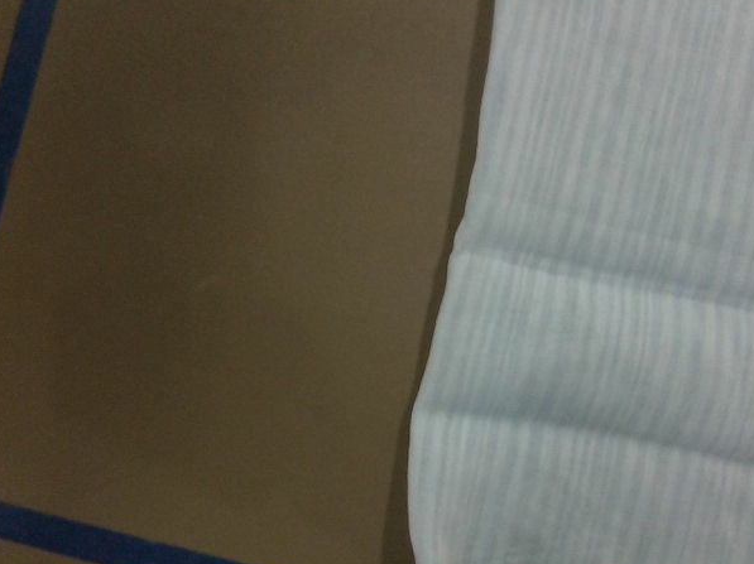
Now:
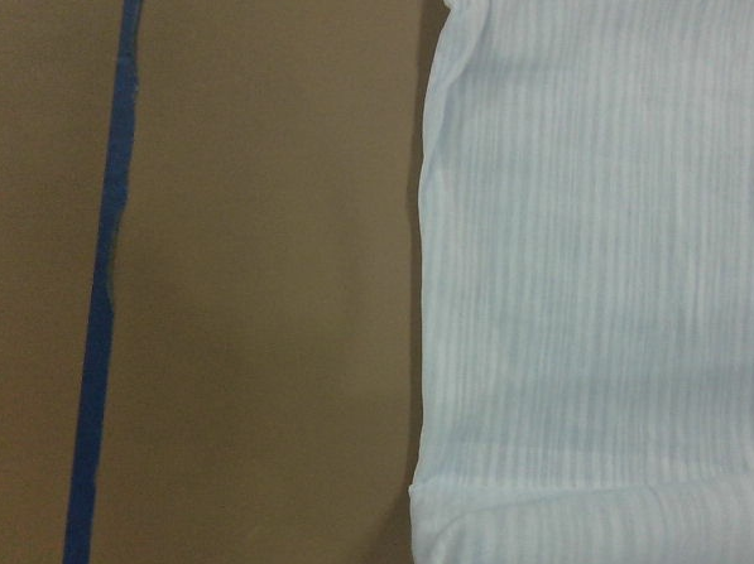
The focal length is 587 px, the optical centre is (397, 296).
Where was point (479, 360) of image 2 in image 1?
[567, 92]
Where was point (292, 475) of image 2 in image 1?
[274, 211]
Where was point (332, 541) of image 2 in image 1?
[316, 313]
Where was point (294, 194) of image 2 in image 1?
out of view
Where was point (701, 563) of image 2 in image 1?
out of view
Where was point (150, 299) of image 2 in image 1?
out of view
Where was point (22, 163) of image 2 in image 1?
out of view
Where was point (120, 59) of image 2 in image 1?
out of view
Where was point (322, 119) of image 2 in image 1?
out of view
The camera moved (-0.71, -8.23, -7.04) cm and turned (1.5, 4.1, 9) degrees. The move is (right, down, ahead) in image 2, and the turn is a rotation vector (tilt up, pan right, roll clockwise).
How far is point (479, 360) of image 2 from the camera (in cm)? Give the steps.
Match in image 1: (567, 92)
Lens distortion: small
Without the rotation = (567, 92) rotated by (-1.5, -4.1, -9) degrees = (489, 92)
Disparity in y = 92 - 360 = -268 px
Pixels from centre = 92 - 296 = -204 px
Depth = (focal length * move down - pixels from centre * move ahead) / disparity = (587 * (-8.23) - (-204) * (-7.04)) / (-268) = (-4831.01 - 1436.16) / (-268) = -6267.17 / (-268) = 23.4 cm
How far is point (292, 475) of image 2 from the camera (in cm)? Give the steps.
Match in image 1: (274, 211)
Lens distortion: small
Without the rotation = (274, 211) rotated by (-1.5, -4.1, -9) degrees = (219, 249)
Disparity in y = 249 - 475 = -226 px
Pixels from centre = 249 - 296 = -47 px
Depth = (focal length * move down - pixels from centre * move ahead) / disparity = (587 * (-8.23) - (-47) * (-7.04)) / (-226) = (-4831.01 - 330.88) / (-226) = -5161.89 / (-226) = 22.8 cm
